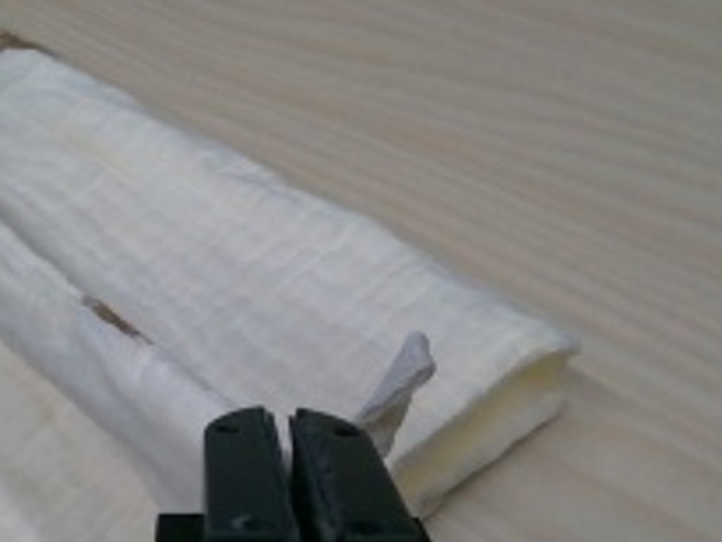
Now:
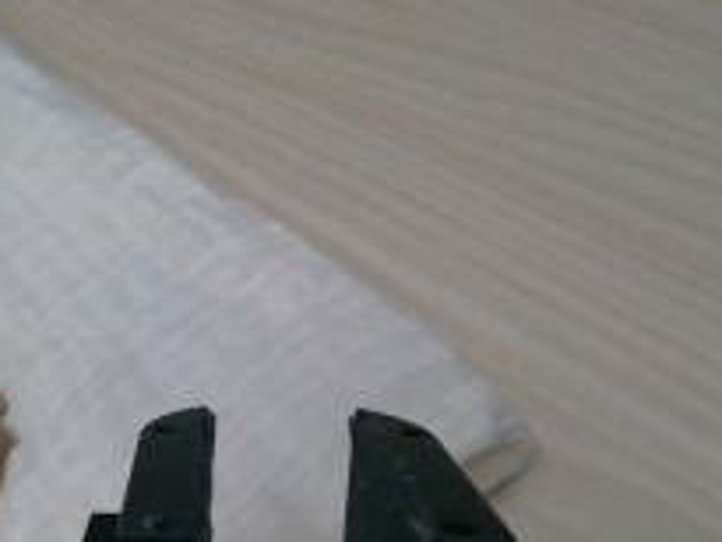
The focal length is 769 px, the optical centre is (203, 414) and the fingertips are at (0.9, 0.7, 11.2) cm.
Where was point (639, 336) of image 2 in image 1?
[651, 312]
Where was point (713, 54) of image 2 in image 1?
[709, 72]
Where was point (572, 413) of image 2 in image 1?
[595, 373]
